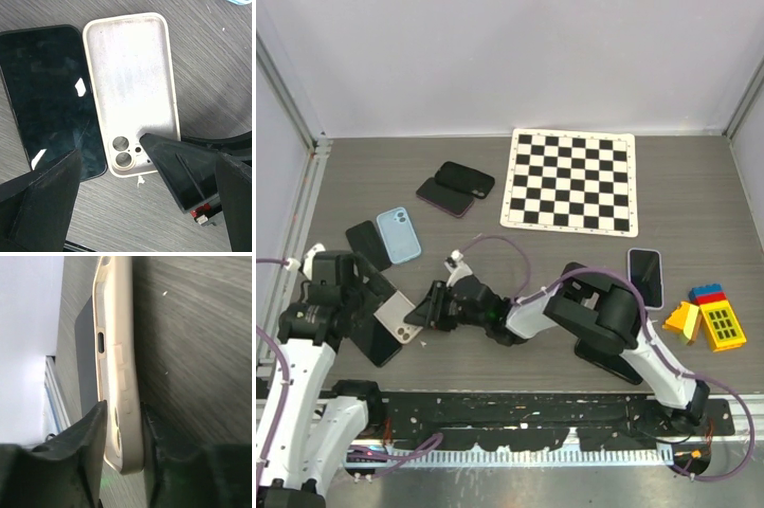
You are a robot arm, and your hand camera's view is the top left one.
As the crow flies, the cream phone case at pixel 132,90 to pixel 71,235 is 6.9 in.
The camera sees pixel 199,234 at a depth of 13.2 in.
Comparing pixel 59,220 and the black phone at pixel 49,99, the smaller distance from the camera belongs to pixel 59,220.
